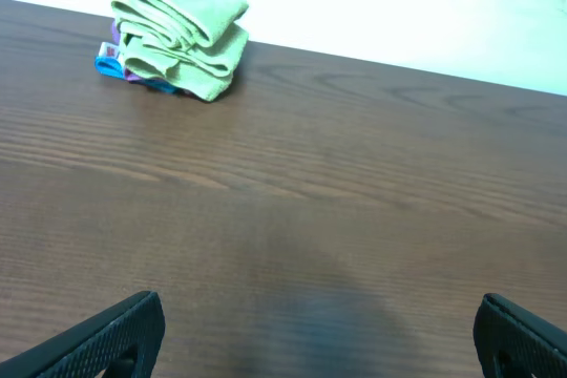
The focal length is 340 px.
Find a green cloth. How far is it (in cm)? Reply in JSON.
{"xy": [184, 40], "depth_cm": 36.2}
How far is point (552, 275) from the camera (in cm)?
31.0
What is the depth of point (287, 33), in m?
0.571
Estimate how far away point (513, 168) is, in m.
0.430
